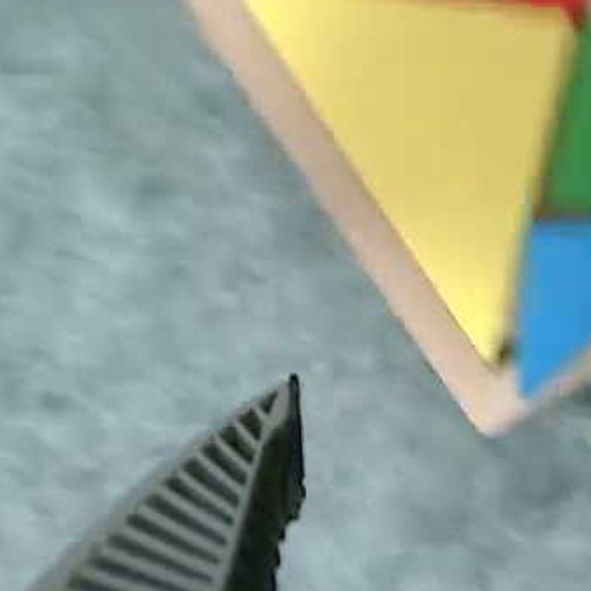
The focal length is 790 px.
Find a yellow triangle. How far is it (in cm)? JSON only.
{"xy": [431, 87], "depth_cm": 15.3}
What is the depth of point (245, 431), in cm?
11.1
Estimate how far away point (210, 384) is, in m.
0.178
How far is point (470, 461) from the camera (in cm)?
17.0
